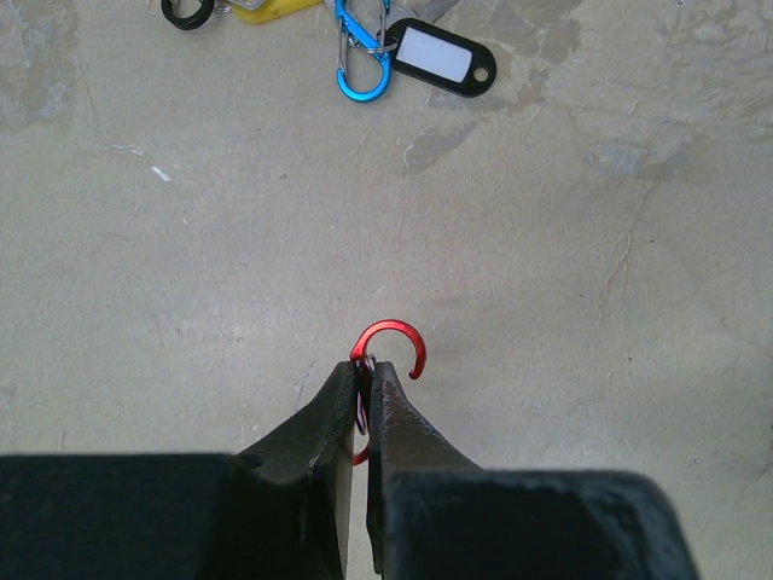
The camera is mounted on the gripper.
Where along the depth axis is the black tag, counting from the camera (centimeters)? ~19.4 cm
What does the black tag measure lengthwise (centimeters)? ~4.7 cm
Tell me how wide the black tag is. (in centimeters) ~2.2 cm
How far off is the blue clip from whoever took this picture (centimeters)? ~19.1 cm
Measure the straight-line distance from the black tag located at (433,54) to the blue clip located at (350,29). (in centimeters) ~3.5 cm
